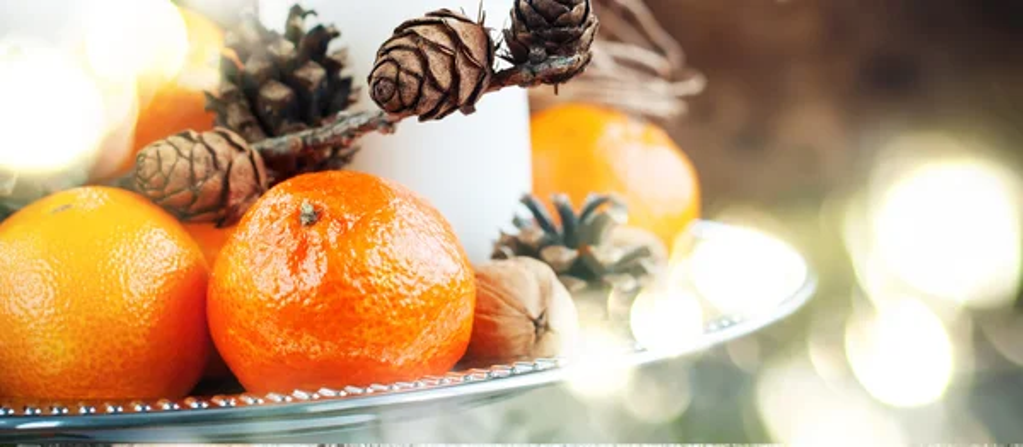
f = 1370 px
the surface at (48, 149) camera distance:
345 mm
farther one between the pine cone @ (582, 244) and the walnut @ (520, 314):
the pine cone
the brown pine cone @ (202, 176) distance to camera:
330 mm
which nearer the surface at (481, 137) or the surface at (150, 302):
the surface at (150, 302)
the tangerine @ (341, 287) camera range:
294 mm
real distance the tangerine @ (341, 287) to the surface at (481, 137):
113 mm
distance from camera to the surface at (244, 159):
338 mm
